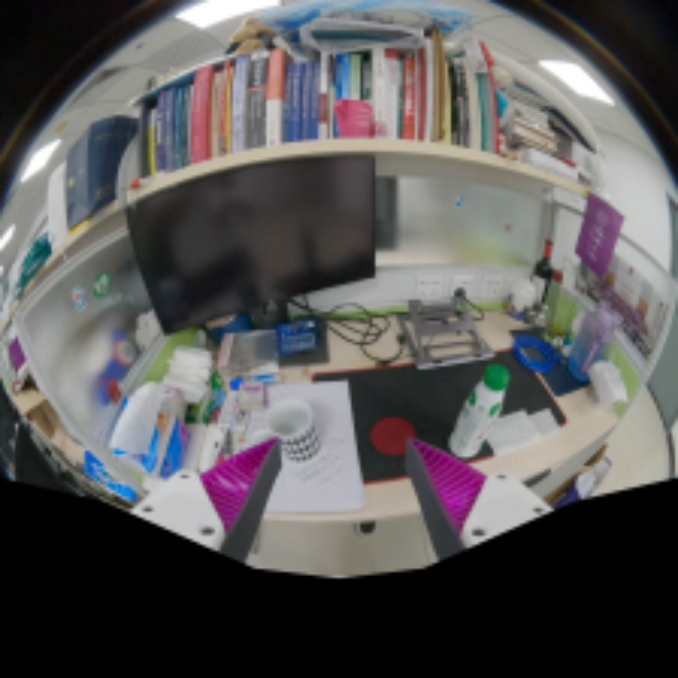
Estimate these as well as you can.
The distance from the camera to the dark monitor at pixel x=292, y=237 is 21.8 in.
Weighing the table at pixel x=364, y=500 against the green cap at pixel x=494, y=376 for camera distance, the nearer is the green cap.
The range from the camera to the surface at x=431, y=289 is 30.2 in.
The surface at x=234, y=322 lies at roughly 27.1 in from the camera.
